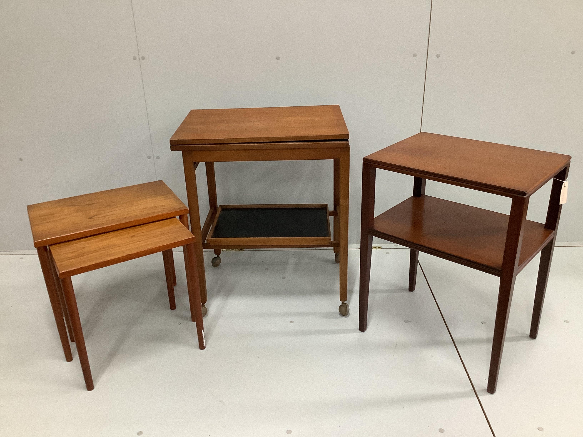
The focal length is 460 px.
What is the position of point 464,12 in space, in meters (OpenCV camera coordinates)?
(0.76, -0.90, 2.01)

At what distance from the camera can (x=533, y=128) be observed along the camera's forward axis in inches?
87.0

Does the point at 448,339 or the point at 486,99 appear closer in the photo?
the point at 448,339

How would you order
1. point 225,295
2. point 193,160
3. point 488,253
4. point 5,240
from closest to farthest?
point 488,253
point 193,160
point 225,295
point 5,240

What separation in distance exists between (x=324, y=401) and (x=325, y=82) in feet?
4.58

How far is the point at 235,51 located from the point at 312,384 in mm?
1471

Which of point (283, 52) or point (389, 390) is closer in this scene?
point (389, 390)

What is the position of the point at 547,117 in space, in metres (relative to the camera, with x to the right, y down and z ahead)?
(1.22, -0.48, 2.19)

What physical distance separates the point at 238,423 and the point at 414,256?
1021mm

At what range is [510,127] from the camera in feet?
7.24

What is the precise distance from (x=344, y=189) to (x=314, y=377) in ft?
2.24

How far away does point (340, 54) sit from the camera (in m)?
2.10

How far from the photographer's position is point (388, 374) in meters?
1.61

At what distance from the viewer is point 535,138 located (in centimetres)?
223

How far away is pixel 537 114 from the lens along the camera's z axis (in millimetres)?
2182

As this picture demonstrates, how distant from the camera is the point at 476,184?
132cm

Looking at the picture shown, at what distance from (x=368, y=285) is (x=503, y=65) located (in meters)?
1.22

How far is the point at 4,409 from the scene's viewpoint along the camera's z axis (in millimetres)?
1510

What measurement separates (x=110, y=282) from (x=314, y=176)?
3.71 feet

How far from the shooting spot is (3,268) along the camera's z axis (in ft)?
7.74

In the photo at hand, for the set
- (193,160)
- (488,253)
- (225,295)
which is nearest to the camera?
(488,253)

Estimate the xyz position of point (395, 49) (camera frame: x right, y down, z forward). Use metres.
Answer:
(0.47, -0.77, 2.09)
